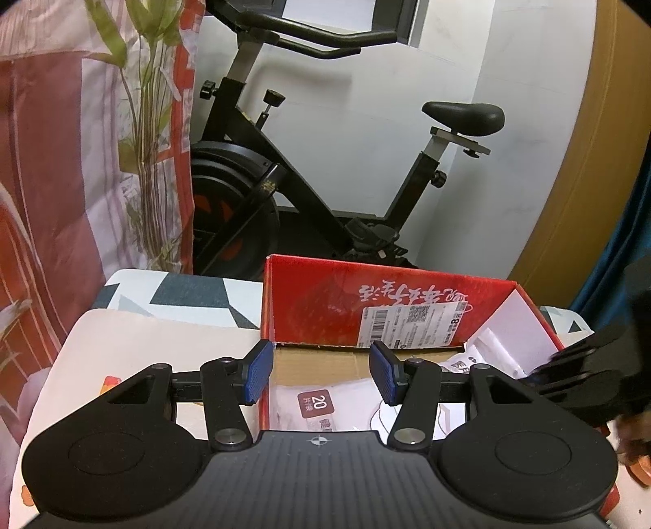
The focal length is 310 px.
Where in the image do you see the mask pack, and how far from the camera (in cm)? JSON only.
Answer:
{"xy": [326, 407], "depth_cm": 26.0}

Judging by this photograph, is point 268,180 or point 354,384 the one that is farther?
point 268,180

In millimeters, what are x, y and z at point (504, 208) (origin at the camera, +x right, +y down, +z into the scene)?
(543, -194, 762)

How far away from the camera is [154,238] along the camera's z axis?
514mm

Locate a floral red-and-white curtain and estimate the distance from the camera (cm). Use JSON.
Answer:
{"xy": [81, 163], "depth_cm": 25.3}

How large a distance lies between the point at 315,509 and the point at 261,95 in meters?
1.058

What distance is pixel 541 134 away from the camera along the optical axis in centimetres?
58.7

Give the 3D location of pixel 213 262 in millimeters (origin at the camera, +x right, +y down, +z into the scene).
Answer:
(-322, -36, 887)

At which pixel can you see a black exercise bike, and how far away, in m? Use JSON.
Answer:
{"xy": [298, 192], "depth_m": 0.817}

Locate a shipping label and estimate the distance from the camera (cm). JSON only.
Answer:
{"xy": [415, 326], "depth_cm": 32.9}

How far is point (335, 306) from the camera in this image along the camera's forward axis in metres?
0.299

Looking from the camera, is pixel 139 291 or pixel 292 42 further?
pixel 292 42

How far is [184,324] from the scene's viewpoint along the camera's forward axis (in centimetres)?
33.4

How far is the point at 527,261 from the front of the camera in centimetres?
65.7

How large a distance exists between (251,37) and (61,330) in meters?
0.701

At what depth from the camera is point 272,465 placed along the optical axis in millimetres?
49

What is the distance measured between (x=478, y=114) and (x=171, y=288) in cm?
79.2

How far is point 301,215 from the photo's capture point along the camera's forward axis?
2.823 feet

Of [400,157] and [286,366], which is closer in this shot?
[286,366]

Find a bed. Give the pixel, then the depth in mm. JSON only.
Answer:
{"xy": [134, 334], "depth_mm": 304}

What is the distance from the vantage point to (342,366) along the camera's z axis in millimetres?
328

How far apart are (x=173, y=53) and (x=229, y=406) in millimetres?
572
